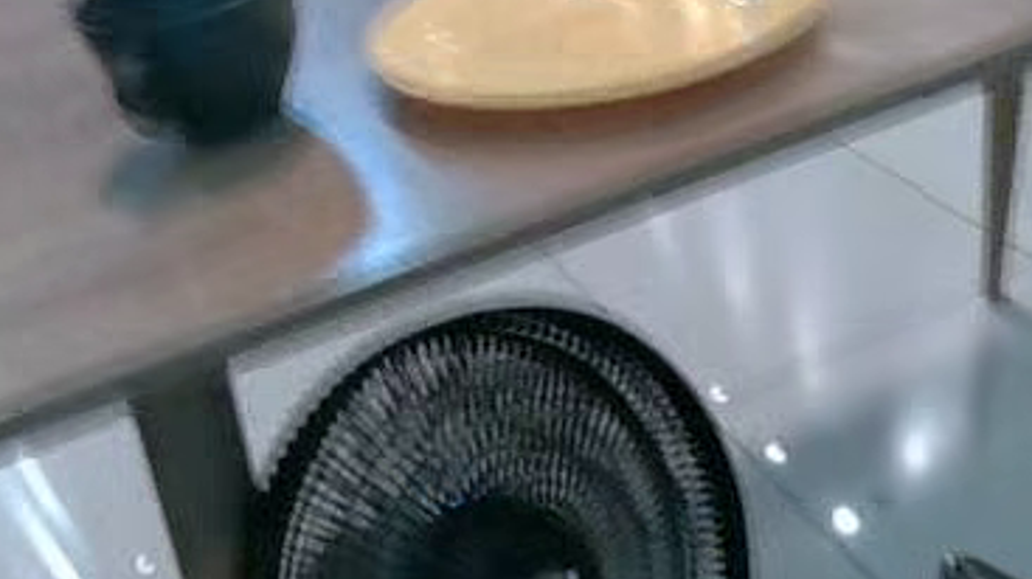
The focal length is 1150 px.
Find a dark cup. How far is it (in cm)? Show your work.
Location: (223, 71)
Edges: (108, 70), (293, 33)
Size in pixels = √((293 − 108)² + (70 − 33)²) = 189 px
Physical size ≈ 8.9 cm
Depth = focal length × physical size / size in pixels = 1150 × 8.9 / 189 = 54.2 cm
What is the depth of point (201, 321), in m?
0.429
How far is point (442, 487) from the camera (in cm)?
64.4
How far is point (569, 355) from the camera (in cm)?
66.6
